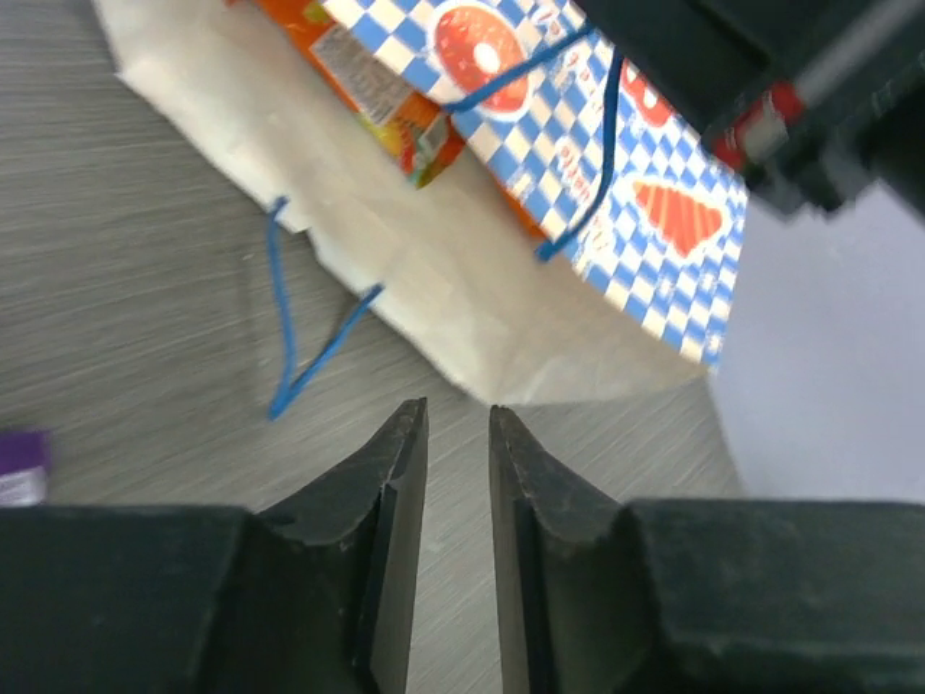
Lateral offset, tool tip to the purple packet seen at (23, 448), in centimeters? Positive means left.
16.8
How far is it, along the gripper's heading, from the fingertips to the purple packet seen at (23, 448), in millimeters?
25
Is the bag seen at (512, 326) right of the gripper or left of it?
right
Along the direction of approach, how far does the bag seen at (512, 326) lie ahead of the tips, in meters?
0.188
